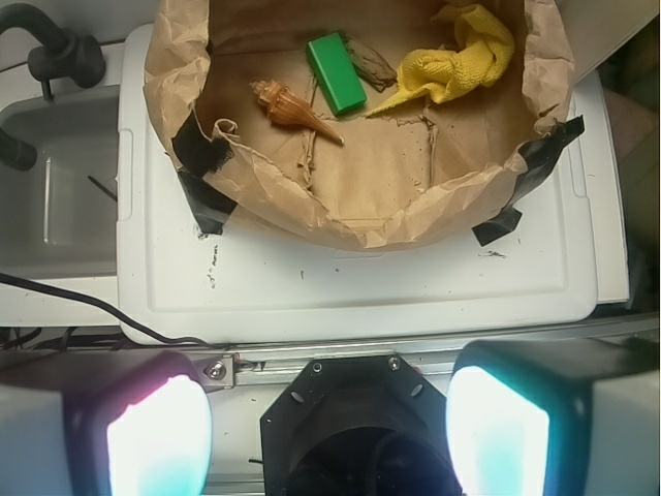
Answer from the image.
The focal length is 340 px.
### How far is the green block at pixel 336,72 from where the picture was taken? No need to be exact.
Roughly 0.28m.

### How far is the grey tub at pixel 52,197 from where the picture was taken? No need to be exact.
Roughly 0.38m.

### How far is the shell at pixel 291,109 from where the picture was taken? No need to be exact.
Roughly 0.26m.

### How far is the spot at 96,162 from where the picture was taken? No need to be exact.
Roughly 0.38m.

### How far is the spot at 102,180 from where the picture was taken? No need to be exact.
Roughly 0.38m.

### How far is the spot at 212,342 from where the picture was taken? No need to be exact.
Roughly 0.28m.

### Depth reading at the spot at 192,318? No need to be exact.
Roughly 0.28m.

### Check whether the distance from the camera to the spot at 218,55 exceeds 0.6m. Reply YES or NO.
NO.

